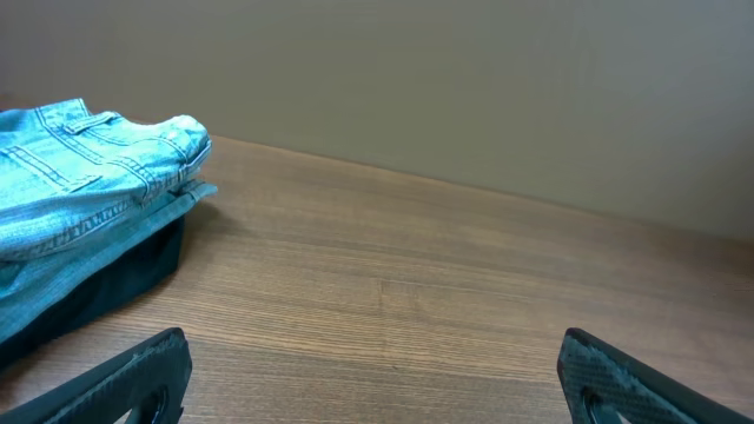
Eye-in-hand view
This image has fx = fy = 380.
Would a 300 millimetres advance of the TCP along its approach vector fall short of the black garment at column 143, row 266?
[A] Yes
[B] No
[B]
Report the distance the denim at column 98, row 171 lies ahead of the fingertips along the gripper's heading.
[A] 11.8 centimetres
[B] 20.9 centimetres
[B]
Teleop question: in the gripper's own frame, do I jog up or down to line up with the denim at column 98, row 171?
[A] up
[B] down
[B]
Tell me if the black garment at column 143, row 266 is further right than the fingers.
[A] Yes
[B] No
[B]
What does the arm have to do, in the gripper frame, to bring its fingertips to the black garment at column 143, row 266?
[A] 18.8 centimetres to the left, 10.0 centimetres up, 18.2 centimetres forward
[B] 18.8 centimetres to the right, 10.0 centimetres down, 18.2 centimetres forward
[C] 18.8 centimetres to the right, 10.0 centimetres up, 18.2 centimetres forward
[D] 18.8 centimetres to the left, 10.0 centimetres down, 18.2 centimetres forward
[D]
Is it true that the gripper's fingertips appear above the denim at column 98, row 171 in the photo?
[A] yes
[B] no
[B]
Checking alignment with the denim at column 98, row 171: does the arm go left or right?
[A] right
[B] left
[B]
